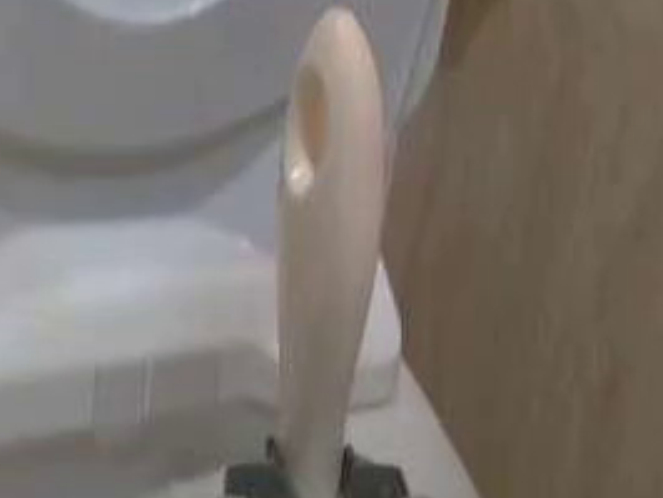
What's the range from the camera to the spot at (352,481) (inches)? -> 8 in
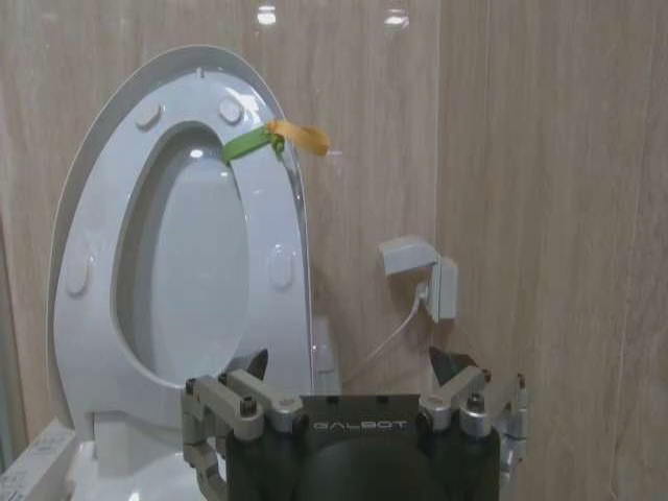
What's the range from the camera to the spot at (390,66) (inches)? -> 32 in
